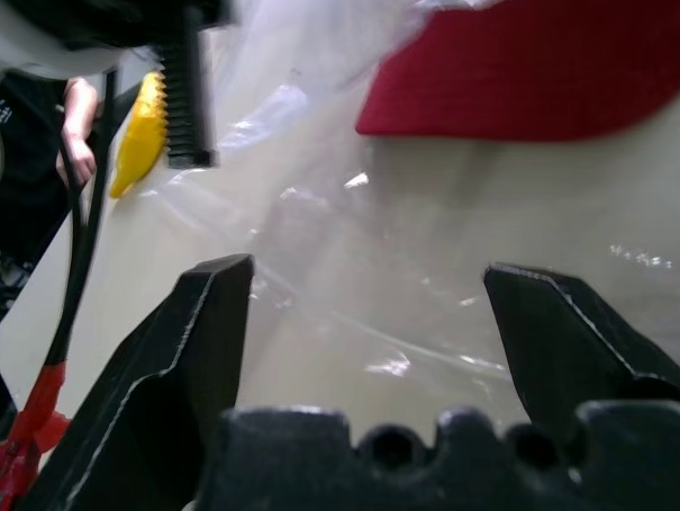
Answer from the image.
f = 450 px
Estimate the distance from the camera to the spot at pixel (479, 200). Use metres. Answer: 0.155
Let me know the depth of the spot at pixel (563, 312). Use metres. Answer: 0.070
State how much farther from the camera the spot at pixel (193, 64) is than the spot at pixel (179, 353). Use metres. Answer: 0.061
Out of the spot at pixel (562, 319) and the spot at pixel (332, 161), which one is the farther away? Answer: spot at pixel (332, 161)
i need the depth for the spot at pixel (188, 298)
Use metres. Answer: 0.069
